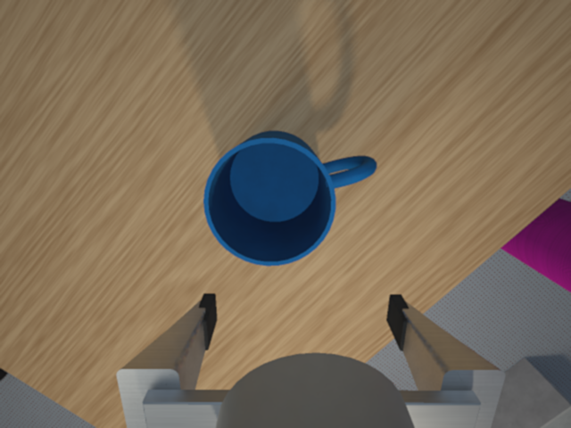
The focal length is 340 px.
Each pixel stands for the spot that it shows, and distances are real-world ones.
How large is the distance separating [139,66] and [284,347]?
295 mm

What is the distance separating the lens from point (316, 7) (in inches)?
10.43

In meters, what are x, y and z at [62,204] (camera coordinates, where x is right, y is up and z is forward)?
(-0.204, 0.009, 0.311)

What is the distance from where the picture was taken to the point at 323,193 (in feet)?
0.85

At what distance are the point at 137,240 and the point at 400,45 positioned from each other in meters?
0.28

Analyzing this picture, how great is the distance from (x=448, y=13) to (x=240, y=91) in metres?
0.17

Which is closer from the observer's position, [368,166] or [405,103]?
[368,166]

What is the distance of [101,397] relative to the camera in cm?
37.3

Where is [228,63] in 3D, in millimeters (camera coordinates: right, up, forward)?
(-46, 122, 276)

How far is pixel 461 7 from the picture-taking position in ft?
0.87

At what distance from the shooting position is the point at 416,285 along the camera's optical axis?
1.093ft

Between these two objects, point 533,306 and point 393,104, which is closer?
point 393,104

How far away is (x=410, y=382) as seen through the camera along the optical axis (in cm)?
130.5

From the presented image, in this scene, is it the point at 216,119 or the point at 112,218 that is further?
the point at 112,218

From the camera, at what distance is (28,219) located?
315 mm

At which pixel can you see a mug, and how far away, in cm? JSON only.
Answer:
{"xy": [276, 197], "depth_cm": 30.4}

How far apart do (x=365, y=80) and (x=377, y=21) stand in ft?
0.14

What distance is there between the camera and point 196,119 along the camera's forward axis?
0.29 metres
